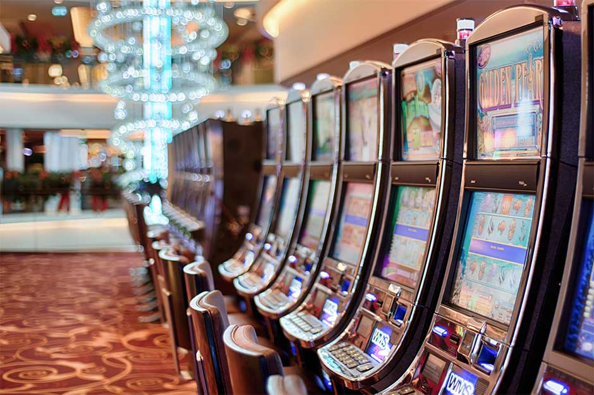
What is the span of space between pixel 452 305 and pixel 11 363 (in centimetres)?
339

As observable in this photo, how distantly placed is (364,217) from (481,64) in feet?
3.76

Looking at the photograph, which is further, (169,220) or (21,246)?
(21,246)

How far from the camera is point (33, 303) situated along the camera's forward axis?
633 centimetres

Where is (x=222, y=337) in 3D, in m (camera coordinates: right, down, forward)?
(-0.21, 0.39, 1.85)

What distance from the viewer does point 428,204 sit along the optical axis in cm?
239

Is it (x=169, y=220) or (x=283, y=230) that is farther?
(x=169, y=220)

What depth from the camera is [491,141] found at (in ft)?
6.33

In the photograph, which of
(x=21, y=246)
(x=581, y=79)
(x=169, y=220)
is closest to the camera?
(x=581, y=79)

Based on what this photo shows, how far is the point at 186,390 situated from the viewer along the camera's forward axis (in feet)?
12.5

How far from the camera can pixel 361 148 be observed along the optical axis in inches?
120

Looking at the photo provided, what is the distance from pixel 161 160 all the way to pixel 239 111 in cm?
548

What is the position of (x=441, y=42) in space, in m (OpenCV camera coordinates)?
(0.48, -0.52, 2.22)

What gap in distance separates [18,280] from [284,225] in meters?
4.71

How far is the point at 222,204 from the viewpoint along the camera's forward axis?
19.1 feet

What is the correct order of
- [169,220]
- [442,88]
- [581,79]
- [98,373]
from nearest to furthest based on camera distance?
[581,79] < [442,88] < [98,373] < [169,220]

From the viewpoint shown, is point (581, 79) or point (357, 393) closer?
point (581, 79)

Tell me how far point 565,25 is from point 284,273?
2315mm

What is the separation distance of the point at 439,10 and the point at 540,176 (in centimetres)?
160

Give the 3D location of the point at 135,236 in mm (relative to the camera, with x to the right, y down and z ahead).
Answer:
(-1732, 413, 7102)

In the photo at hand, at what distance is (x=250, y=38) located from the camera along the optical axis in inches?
654

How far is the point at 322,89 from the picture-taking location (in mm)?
3449

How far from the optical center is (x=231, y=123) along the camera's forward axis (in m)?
5.85
